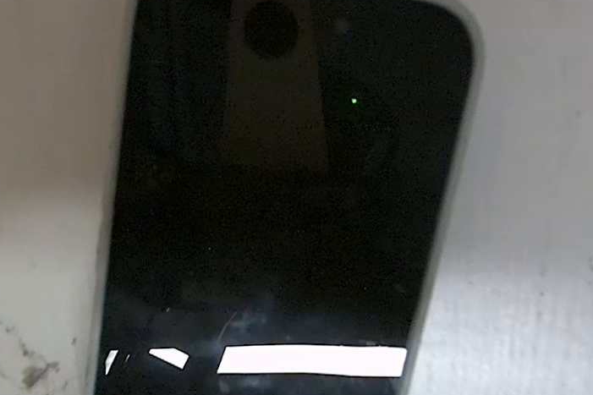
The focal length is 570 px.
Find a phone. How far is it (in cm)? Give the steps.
Location: (294, 102)
Endpoints: (104, 263), (415, 323)
Size in the image = √((415 - 104)² + (323 - 263)²) = 317 px
True size ≈ 7.3 cm
Depth = focal length · true size / size in the image = 570 · 7.3 / 317 = 13.1 cm
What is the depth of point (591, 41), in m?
0.12
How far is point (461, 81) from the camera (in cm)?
11.7
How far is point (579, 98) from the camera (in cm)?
12.5
